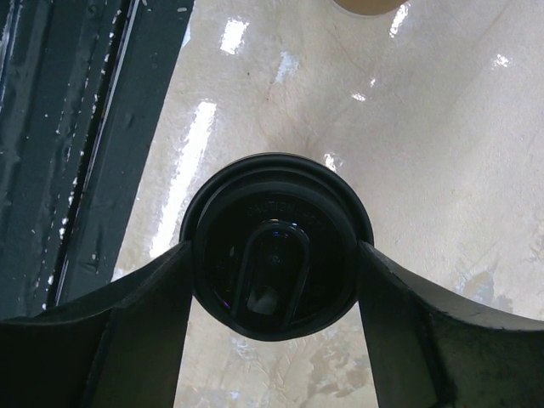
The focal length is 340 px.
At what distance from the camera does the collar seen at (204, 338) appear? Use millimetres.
not in view
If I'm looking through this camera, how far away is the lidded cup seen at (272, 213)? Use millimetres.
138
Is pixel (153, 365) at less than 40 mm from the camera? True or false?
false
